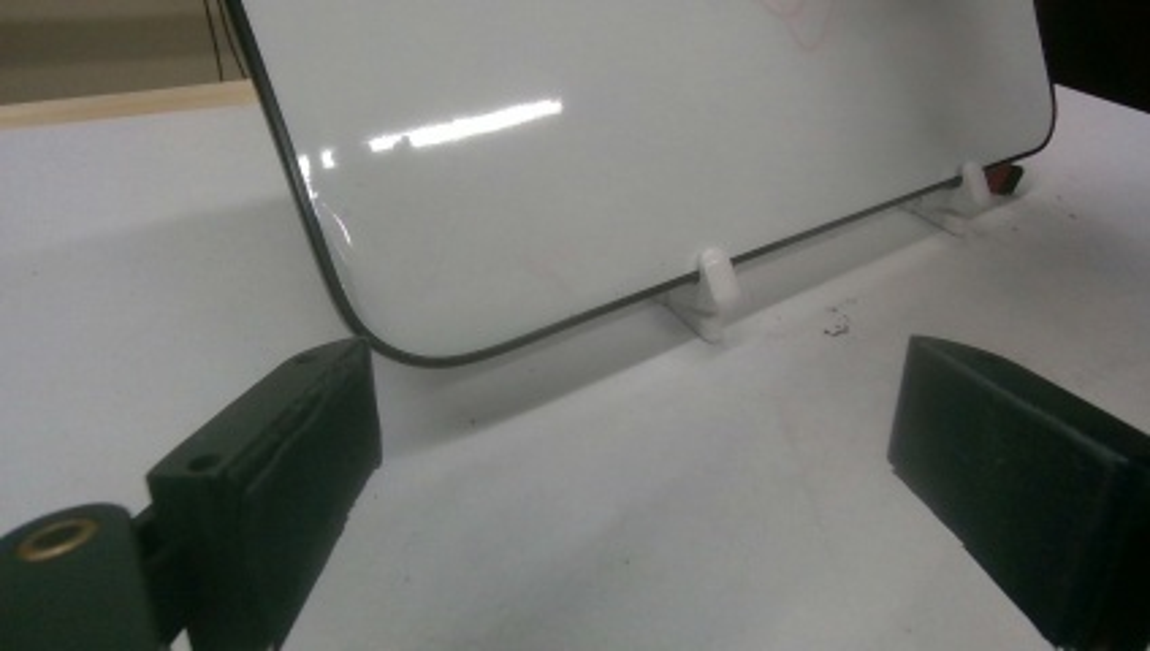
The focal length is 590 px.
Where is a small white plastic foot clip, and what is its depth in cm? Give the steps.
Location: (701, 305)
Opposite edges: (688, 323), (733, 272)
Size in the image = sqrt((733 - 688)^2 + (323 - 272)^2) = 68 px
Actual size: about 2.7 cm
Depth = focal length * actual size / size in the image = 590 * 2.7 / 68 = 23.4 cm
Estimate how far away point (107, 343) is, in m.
0.202
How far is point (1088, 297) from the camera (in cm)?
27.0
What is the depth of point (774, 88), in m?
0.230
